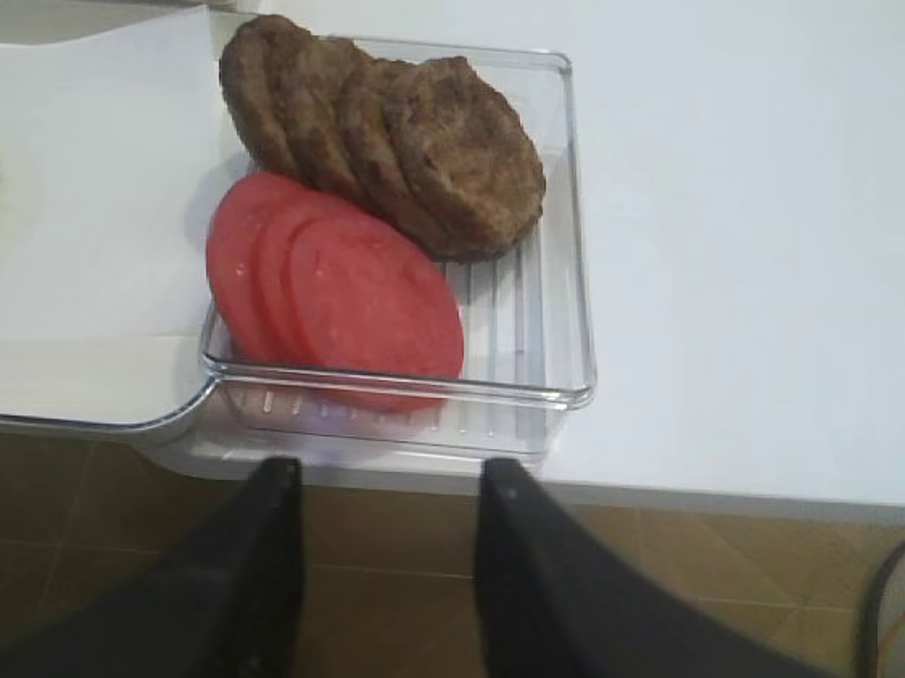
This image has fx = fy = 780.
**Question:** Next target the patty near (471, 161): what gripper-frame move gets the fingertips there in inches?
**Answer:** Estimate: 1.3 inches right, 1.1 inches up and 9.4 inches forward.

